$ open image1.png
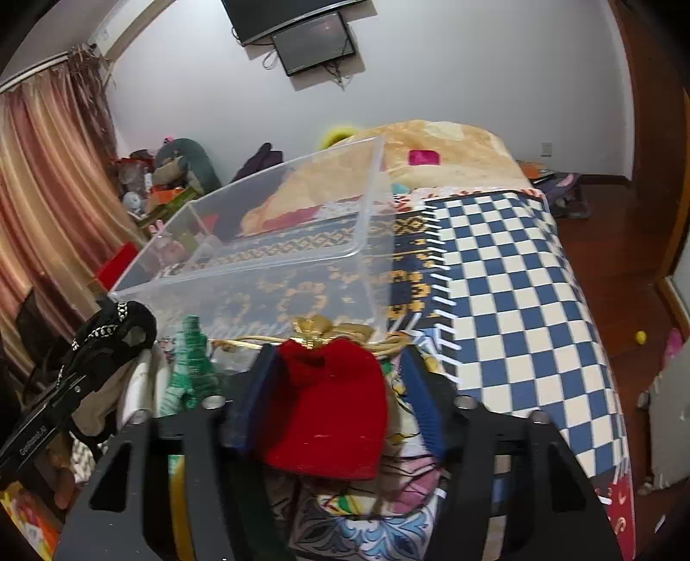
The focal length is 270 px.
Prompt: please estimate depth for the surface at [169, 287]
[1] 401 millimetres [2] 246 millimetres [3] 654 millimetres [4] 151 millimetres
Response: 4

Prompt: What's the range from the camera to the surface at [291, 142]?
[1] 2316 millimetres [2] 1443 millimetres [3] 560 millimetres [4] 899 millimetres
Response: 2

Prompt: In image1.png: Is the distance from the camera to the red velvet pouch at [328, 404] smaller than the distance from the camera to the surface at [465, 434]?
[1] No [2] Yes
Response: 1

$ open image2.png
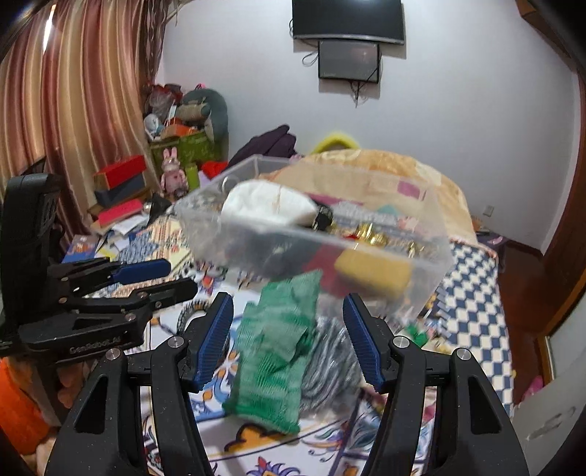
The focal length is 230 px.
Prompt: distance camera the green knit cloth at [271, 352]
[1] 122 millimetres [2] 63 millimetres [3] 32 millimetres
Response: 1

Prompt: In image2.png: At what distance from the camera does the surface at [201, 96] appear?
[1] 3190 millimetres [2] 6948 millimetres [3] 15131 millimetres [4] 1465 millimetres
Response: 4

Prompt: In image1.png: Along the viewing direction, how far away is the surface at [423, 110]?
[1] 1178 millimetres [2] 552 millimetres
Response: 1

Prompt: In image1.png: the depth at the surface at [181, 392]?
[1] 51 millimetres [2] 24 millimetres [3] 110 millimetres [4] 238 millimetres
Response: 3

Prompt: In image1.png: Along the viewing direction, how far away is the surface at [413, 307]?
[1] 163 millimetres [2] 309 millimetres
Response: 1

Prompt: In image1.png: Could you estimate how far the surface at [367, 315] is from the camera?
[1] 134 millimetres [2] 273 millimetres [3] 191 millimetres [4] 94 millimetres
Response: 1

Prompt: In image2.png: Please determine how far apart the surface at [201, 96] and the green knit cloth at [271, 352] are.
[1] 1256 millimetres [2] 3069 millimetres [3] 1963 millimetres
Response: 3

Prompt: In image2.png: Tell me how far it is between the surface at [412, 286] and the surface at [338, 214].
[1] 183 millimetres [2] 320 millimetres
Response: 1

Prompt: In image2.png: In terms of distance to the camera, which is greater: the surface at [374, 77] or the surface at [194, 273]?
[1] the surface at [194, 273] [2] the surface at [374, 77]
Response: 2

